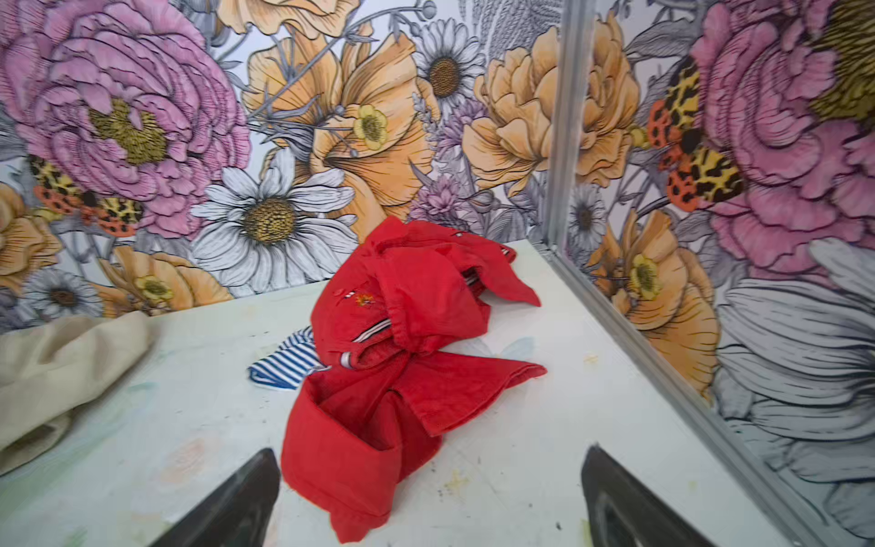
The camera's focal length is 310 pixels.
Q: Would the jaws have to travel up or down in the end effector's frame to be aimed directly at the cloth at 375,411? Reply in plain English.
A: In the gripper's own frame, pointing straight at the cloth at 375,411 requires the gripper to move down.
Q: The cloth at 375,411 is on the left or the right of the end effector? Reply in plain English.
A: From the hand's current position, the cloth at 375,411 is to the left.
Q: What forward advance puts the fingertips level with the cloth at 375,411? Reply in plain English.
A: The remaining forward travel before the fingers are even with the cloth at 375,411 is 172mm.
